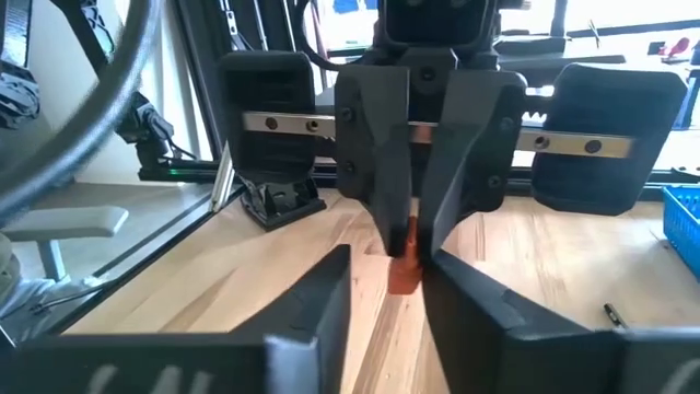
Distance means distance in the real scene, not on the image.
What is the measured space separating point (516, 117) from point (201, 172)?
2.224ft

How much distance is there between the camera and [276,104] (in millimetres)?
155

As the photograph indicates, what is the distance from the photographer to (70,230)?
0.731m

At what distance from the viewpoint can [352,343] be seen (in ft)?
1.022

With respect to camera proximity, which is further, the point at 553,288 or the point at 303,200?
the point at 303,200

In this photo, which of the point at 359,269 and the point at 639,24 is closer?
the point at 359,269

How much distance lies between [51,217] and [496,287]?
3.152ft

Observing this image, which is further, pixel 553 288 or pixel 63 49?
pixel 63 49

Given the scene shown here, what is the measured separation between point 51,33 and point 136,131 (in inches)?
81.50

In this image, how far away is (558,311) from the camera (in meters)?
0.321

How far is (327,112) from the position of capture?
159mm

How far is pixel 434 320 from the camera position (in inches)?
3.57

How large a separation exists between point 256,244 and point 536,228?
36.2cm

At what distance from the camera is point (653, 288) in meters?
0.333

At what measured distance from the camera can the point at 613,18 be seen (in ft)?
8.595

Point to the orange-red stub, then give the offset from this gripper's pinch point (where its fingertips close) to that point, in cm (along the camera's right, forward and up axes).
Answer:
(405, 274), offset (0.4, -0.4, -0.4)

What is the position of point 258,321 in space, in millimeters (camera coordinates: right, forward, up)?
(-17, 62, -22)

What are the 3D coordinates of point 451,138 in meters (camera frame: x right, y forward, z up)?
(0.036, 0.134, 0.022)
